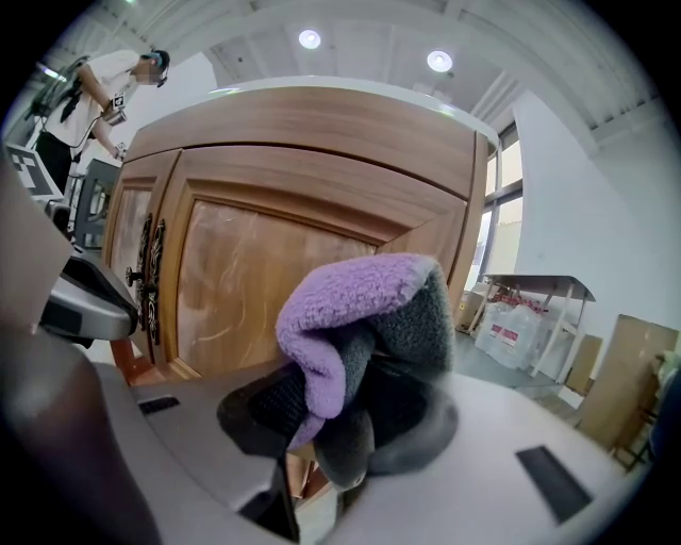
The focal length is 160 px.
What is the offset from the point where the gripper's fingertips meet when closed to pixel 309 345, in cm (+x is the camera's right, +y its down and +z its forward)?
(-0.7, -2.3, -3.9)

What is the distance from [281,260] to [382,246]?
0.069m

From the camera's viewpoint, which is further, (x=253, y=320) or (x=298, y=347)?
(x=253, y=320)

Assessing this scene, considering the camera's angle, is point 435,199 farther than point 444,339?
Yes

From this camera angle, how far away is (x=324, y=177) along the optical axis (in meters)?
0.095

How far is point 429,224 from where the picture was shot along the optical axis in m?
0.092

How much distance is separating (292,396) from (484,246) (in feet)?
12.267

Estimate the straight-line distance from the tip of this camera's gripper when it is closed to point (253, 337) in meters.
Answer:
0.063

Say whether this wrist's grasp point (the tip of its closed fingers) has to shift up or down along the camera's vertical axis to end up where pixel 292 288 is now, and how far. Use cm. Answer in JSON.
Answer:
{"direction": "up", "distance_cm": 4.4}

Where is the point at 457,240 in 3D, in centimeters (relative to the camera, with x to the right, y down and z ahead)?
(7.7, -2.4, 9.1)

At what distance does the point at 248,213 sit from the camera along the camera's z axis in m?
0.107

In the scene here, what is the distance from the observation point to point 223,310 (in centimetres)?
11.5

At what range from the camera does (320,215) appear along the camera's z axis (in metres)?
0.100

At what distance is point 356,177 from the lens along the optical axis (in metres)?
0.093

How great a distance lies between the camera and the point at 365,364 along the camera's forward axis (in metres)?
0.085

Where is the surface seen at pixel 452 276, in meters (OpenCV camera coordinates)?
(0.073, 0.000, 0.092)

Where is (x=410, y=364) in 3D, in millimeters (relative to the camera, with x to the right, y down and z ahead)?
(37, 46, 74)

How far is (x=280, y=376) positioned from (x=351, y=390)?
1.69 inches

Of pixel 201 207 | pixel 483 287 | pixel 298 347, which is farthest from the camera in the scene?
pixel 483 287

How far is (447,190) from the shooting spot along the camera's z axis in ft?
0.293

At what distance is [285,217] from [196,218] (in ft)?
0.300

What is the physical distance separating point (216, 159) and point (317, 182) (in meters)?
0.098

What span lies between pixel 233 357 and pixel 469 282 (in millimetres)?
3678

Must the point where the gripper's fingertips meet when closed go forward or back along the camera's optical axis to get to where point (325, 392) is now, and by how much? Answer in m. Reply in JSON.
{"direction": "back", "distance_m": 0.037}

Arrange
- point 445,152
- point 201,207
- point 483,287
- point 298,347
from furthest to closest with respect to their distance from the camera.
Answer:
point 483,287 → point 201,207 → point 445,152 → point 298,347

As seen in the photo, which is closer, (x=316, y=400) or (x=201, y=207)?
(x=316, y=400)

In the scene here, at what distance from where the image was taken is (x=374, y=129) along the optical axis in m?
0.089
